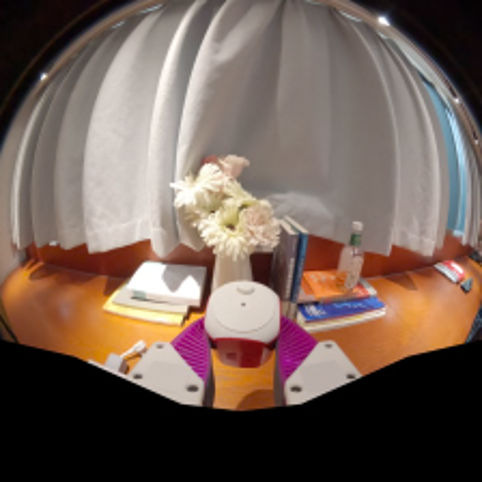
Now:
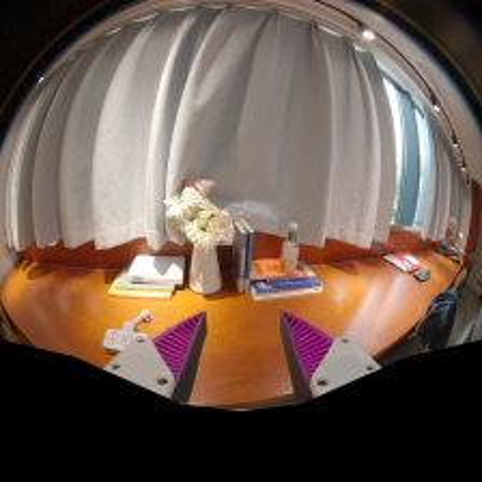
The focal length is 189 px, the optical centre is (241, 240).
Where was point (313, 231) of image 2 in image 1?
[379, 233]
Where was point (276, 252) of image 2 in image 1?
[332, 263]
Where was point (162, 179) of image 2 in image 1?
[170, 155]
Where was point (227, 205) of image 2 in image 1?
[265, 196]
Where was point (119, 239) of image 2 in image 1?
[118, 241]
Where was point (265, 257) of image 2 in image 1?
[316, 269]
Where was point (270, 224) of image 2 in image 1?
[323, 224]
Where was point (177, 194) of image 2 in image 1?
[191, 175]
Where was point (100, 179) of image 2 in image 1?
[93, 162]
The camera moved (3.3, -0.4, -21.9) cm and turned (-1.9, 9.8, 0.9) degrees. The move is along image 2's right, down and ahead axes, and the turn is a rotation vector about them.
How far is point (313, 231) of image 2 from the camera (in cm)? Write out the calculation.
In image 1: (379, 233)
Lens distortion: too large to triangulate
Depth by eye ≈ 72.3 cm
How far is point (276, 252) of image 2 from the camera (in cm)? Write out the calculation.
In image 1: (332, 263)
Lens distortion: too large to triangulate
Depth by eye ≈ 87.3 cm
